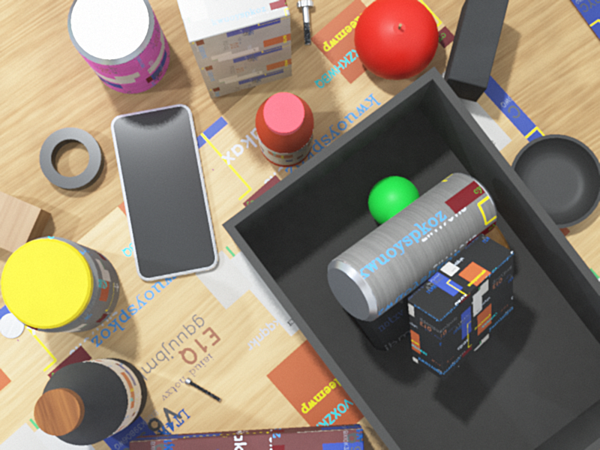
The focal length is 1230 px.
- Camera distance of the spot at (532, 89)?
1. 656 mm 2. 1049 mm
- 2
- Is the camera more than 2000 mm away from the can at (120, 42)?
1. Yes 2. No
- 2
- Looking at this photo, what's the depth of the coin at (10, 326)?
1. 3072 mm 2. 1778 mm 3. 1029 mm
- 3
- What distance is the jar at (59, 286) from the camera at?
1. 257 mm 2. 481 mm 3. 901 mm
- 3
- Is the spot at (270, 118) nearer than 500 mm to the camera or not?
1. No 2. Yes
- 1
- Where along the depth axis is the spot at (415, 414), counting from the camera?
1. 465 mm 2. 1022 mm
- 2
